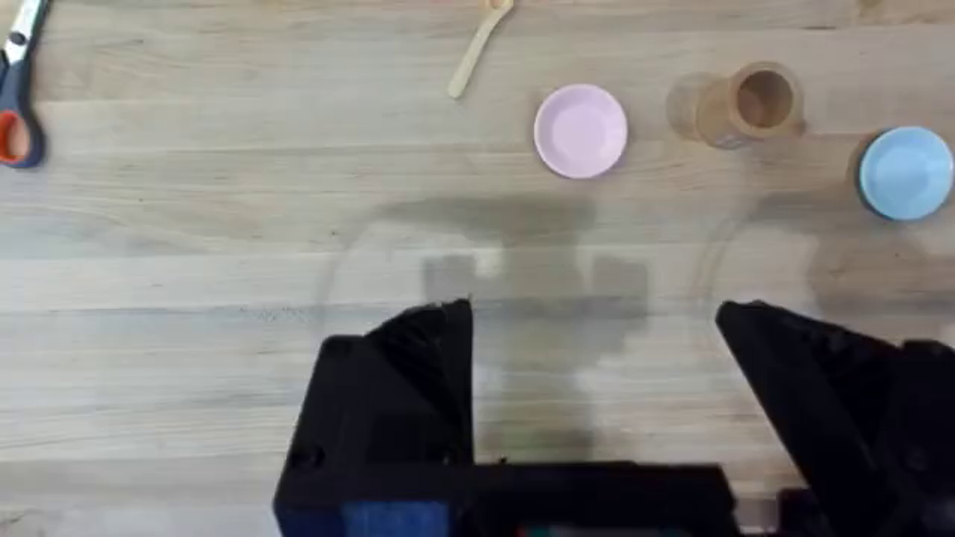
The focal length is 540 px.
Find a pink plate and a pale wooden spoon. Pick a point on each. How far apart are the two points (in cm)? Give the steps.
Pink plate: pixel (581, 130), depth ~ 46.6 cm
Pale wooden spoon: pixel (481, 44), depth ~ 46.7 cm
Difference across the image ~ 11.4 cm
Depth difference = 46.7 - 46.6 = 0.1 cm
Straight-line distance = sqrt(difference across the image**2 + depth difference**2) = sqrt(11.4**2 + 0.1**2) = 11.4 cm
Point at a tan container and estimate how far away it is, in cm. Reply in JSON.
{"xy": [754, 102], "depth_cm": 45.1}
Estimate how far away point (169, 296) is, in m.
0.48
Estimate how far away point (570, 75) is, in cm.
46.9
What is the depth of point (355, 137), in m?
0.47
